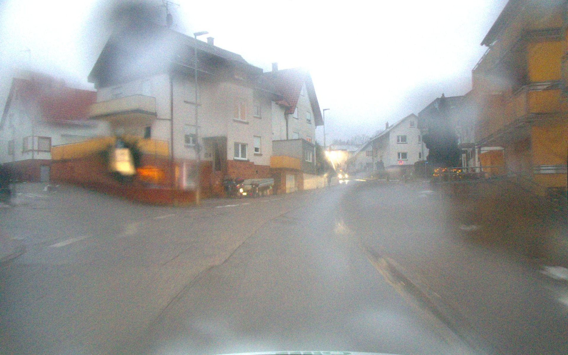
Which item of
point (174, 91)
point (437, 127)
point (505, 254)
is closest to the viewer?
point (505, 254)

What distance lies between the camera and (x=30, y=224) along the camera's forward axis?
1282cm

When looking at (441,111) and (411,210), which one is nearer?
(411,210)

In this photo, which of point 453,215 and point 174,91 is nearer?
point 453,215

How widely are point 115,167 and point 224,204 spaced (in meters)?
5.63

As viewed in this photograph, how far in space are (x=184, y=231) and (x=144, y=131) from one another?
21584 mm

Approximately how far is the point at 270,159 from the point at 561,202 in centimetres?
2714

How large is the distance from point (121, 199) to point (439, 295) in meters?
19.7

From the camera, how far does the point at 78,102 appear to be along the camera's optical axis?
171ft

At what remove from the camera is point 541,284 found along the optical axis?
19.8ft

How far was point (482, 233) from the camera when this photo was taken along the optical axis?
10.2 m

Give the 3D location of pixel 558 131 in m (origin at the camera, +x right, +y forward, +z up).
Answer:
(9.41, 16.64, 1.42)

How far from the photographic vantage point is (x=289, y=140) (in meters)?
43.6

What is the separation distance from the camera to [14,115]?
48.6m

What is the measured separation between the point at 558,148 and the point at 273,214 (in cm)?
1018

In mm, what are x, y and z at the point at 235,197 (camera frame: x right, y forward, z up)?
(-3301, 29613, -1343)

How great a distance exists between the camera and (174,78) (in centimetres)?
3093

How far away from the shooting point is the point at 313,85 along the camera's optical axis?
55.8 m

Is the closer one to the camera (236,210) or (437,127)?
(236,210)

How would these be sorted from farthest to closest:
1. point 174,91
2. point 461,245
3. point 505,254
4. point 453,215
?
point 174,91, point 453,215, point 461,245, point 505,254

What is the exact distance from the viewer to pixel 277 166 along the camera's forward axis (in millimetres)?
43466

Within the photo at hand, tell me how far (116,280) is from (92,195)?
19.6 m

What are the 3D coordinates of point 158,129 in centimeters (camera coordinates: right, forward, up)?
(-853, 3123, 280)
